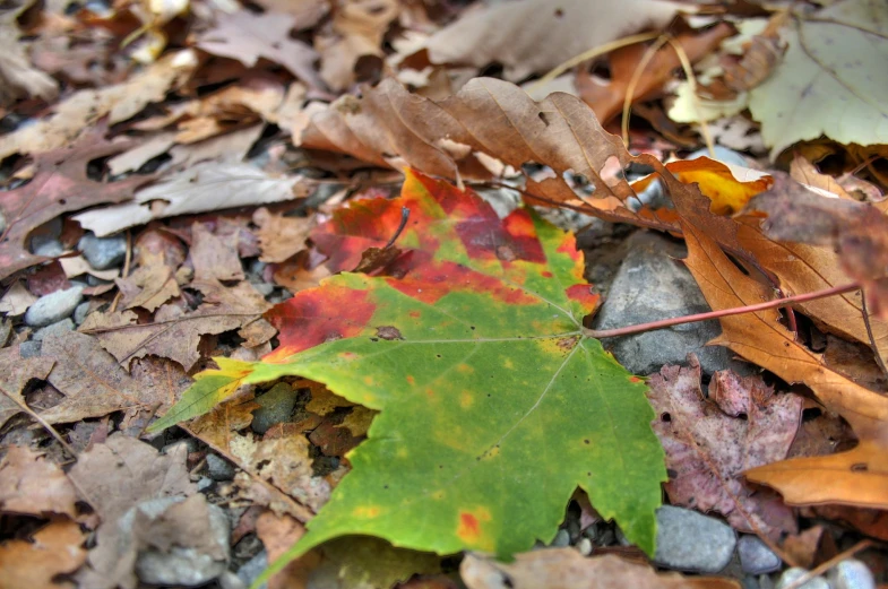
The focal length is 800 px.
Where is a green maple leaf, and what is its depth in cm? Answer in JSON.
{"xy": [460, 384], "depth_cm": 15.1}
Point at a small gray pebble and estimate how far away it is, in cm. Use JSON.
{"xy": [692, 540], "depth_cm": 14.3}
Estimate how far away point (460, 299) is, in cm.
16.8
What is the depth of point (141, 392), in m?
0.171
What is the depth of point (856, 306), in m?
0.159
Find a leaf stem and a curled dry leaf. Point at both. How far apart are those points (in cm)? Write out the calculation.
Leaf stem: at (718, 314), depth: about 15.7 cm
Curled dry leaf: at (795, 367), depth: about 15.5 cm
Gap across the image: about 1.8 cm
Depth gap = 15.7 - 15.5 = 0.2 cm
Distance = sqrt(gap across the image^2 + depth gap^2) = sqrt(1.8^2 + 0.2^2) = 1.8 cm
